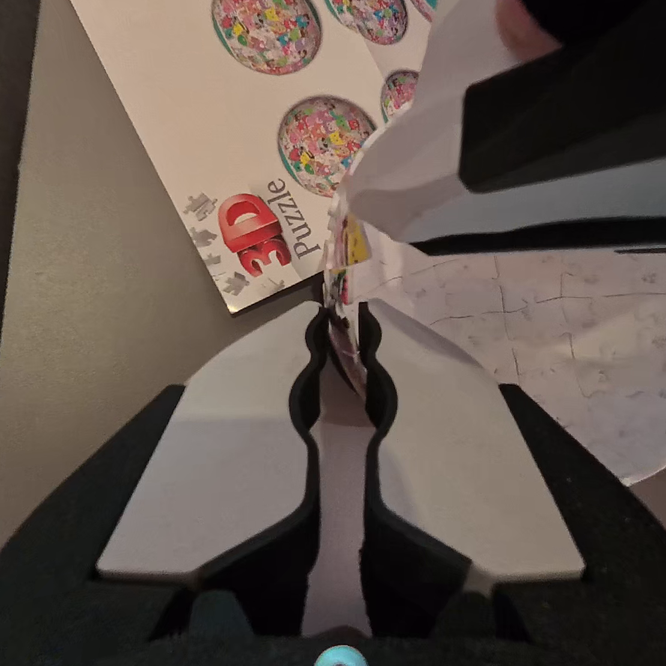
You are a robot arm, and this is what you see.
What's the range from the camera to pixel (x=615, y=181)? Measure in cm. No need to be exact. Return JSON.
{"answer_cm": 6}
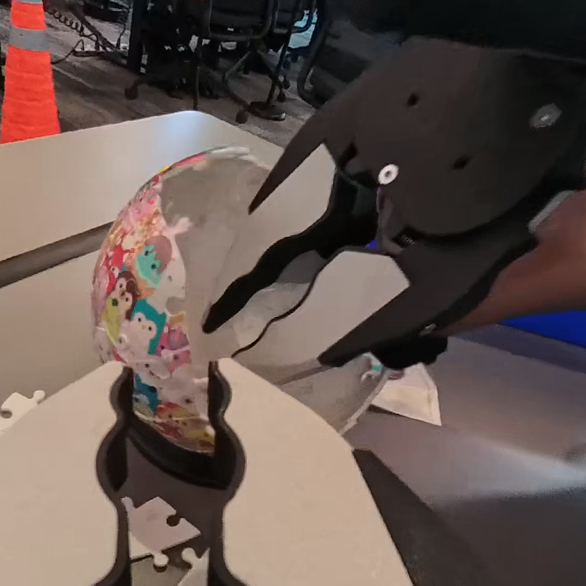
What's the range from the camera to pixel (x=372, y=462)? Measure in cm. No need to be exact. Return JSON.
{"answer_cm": 9}
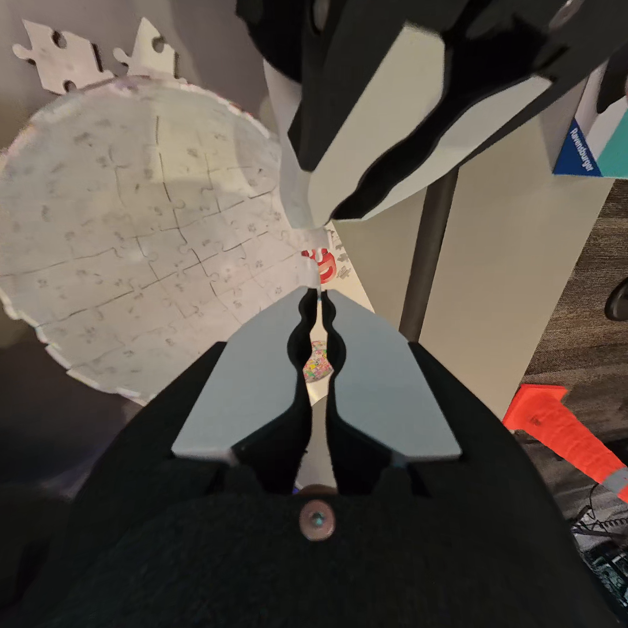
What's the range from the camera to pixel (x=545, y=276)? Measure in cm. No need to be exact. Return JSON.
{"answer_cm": 28}
